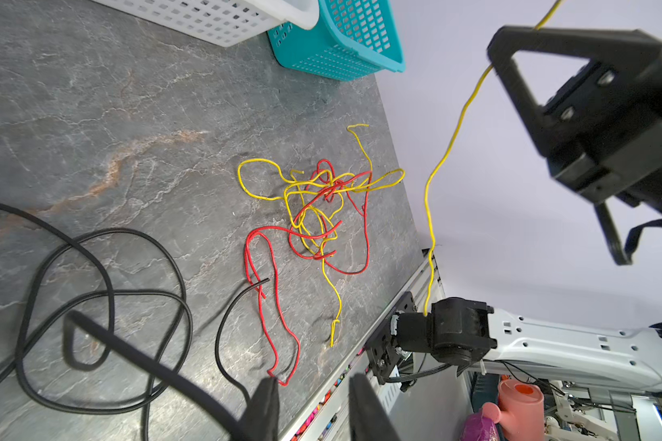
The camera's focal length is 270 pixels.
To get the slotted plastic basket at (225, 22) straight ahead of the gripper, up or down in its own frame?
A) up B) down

A) up

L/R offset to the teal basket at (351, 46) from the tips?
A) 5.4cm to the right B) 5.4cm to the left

A) 5.4cm to the right

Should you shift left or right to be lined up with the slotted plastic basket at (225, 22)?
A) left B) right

A) left

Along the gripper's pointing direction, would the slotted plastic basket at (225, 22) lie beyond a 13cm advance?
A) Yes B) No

A) Yes

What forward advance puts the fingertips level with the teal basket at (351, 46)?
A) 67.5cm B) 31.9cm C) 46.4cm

B) 31.9cm

